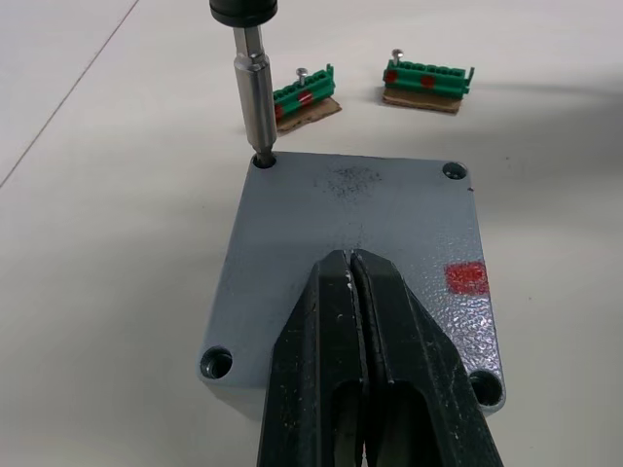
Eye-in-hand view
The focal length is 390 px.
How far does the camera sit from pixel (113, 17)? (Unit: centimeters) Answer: 29.7
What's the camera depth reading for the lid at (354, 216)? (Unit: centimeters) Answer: 11.1
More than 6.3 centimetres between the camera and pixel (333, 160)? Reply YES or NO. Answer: YES
